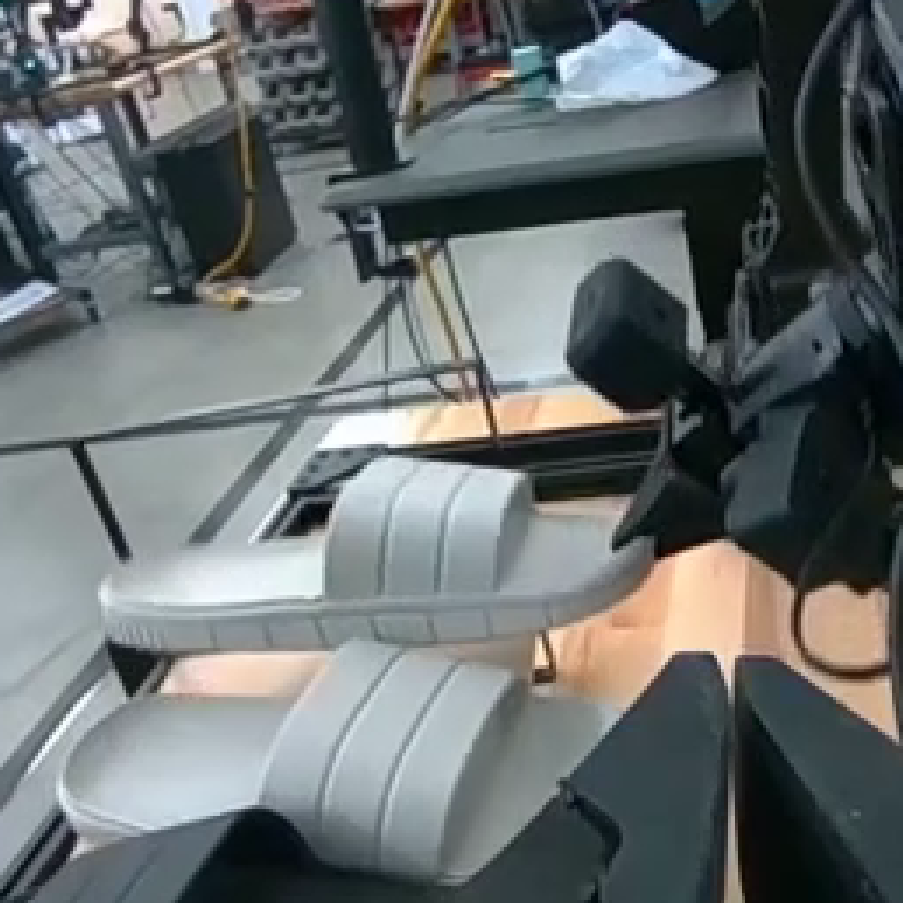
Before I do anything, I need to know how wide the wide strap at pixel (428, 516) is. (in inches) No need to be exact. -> 3 inches
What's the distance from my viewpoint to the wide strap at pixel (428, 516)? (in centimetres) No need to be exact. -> 48 centimetres
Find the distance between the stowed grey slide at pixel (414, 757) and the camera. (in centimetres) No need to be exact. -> 41 centimetres
